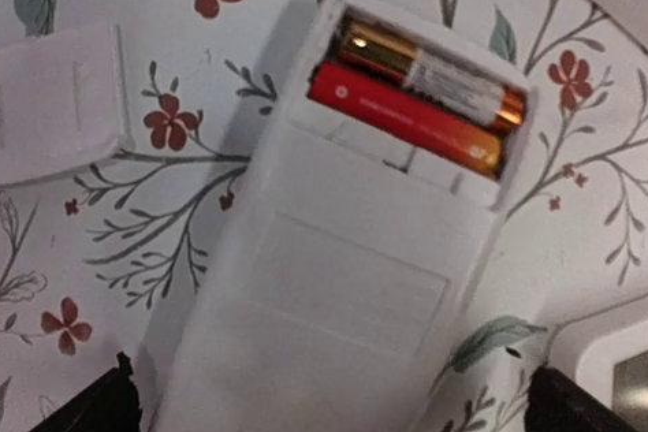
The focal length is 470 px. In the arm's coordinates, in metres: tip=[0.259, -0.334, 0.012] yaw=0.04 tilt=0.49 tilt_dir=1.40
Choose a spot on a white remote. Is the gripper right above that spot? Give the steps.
White remote: at (308, 306)
Where the gripper would land: (333, 399)
Gap right in the picture ≈ -0.006 m
Gap up in the picture ≈ 0.023 m
Picture right, in the arm's axes = (cos(yaw), sin(yaw)) = (cos(0.04), sin(0.04)) = (0.999, 0.040)
Picture up, in the arm's axes = (-sin(yaw), cos(yaw)) = (-0.040, 0.999)
Move = gap right * picture right + gap up * picture up = -0.006 * (0.999, 0.040) + 0.023 * (-0.040, 0.999) = (-0.007, 0.023) m
Goal = tip + move = (0.259, -0.334) + (-0.007, 0.023) = (0.252, -0.311) m
Distance to move = sqrt((-0.007)^2 + 0.023^2) = 0.024 m
Lined up (within 0.02 m)? 0.024 >= 0.02, so no
